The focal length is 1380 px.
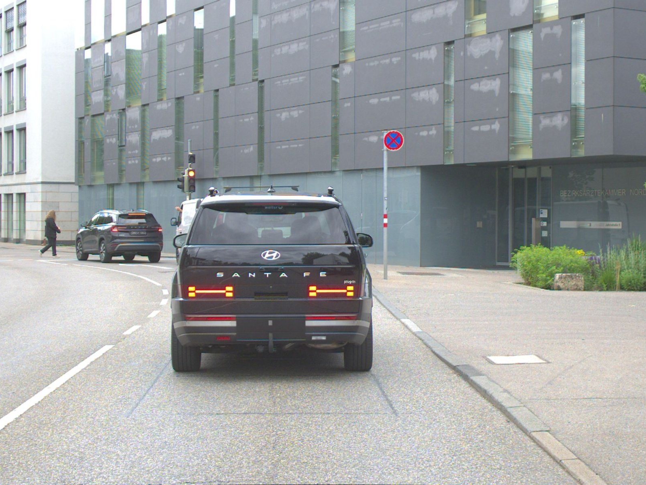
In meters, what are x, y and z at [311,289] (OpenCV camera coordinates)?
(-0.10, 0.40, 12.04)

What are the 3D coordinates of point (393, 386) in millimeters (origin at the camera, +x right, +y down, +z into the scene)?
(624, 1258, 12207)

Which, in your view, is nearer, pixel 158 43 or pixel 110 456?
pixel 110 456

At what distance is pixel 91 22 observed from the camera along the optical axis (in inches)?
2864

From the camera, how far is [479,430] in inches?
385

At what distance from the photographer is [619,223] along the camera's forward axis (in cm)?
3560

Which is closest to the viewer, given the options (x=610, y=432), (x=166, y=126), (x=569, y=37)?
(x=610, y=432)

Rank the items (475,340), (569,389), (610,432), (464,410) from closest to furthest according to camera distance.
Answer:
1. (610,432)
2. (464,410)
3. (569,389)
4. (475,340)

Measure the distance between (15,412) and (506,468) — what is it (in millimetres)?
4118

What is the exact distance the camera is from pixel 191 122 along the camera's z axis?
5463 cm

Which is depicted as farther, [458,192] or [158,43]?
[158,43]

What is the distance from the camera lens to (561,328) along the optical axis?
1780 centimetres

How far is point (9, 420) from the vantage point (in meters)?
10.2

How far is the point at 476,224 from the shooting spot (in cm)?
3863

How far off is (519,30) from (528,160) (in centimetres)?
321

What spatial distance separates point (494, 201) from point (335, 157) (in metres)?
6.20

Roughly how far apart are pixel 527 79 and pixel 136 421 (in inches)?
984

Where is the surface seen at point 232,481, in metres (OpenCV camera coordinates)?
(-0.52, 1.36, 7.90)

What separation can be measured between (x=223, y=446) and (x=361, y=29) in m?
33.9

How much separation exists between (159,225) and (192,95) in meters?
12.6

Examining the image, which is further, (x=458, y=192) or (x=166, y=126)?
(x=166, y=126)

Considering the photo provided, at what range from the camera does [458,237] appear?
38.4 metres

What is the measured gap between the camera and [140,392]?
11.7 metres
